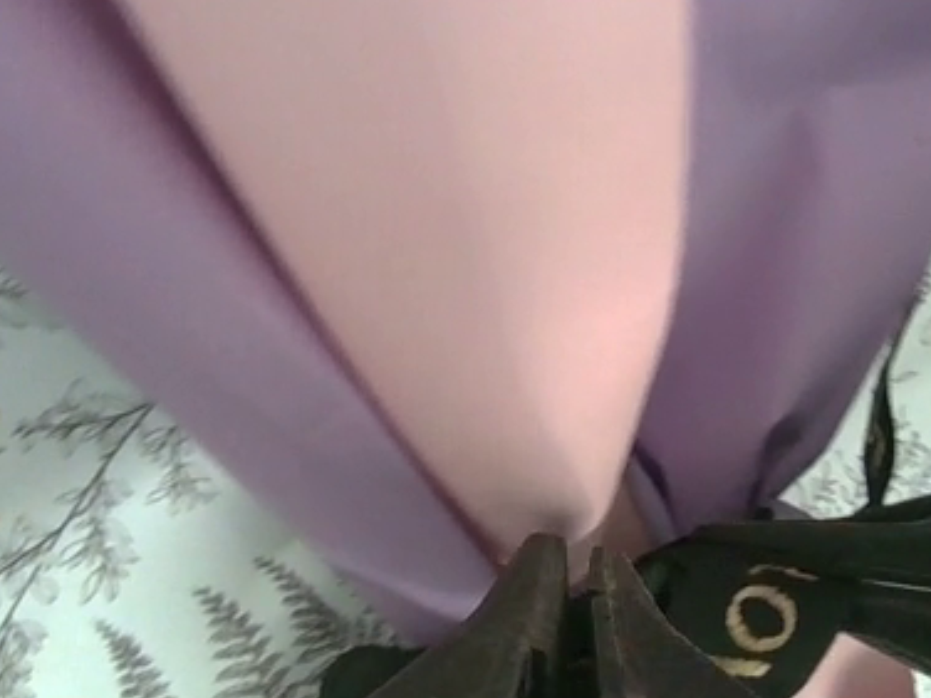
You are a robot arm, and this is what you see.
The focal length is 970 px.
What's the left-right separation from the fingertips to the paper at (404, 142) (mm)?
From here, 25 mm left.

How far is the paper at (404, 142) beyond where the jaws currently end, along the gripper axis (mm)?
Approximately 41 mm.

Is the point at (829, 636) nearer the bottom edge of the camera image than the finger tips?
Yes.

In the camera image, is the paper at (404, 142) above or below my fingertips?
The paper at (404, 142) appears above the fingertips in the camera image.

